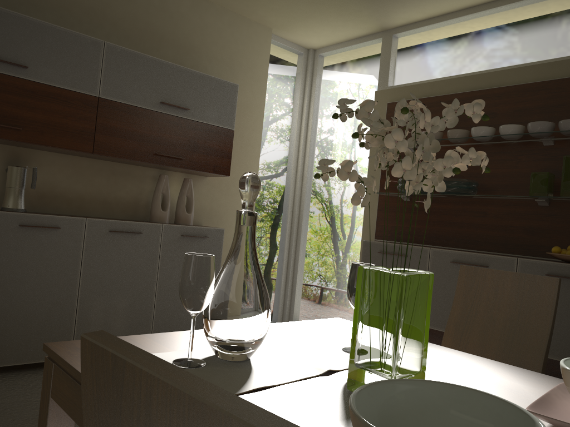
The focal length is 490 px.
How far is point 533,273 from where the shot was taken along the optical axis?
3004 millimetres

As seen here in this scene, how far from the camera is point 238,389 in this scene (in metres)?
0.92

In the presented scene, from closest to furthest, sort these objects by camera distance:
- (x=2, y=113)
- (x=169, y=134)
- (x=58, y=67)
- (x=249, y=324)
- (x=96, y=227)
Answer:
(x=249, y=324) < (x=2, y=113) < (x=58, y=67) < (x=96, y=227) < (x=169, y=134)

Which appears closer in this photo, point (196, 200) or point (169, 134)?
point (169, 134)

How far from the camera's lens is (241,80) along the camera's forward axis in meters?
4.62

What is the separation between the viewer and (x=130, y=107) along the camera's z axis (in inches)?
140

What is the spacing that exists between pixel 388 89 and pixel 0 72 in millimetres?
3012

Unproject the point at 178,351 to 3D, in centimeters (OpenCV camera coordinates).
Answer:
(-24, 32, 113)

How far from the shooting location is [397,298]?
3.01ft

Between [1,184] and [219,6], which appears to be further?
[219,6]

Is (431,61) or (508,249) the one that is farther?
(431,61)

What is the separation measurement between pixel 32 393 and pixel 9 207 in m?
1.17

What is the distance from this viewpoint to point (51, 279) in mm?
3246

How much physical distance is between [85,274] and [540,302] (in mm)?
2825

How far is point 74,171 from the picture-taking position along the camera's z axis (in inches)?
143

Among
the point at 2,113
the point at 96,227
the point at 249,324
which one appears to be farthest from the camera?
the point at 96,227

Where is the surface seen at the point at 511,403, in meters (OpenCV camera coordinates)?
(0.30, 0.25, 0.65)

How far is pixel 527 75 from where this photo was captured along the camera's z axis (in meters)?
3.51

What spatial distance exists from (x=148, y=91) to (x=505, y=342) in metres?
2.95

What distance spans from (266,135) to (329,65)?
1012 millimetres

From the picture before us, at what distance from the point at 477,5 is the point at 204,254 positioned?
3.78 m

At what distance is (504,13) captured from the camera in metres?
3.80

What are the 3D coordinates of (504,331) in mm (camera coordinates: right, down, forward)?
(756, 406, 1704)
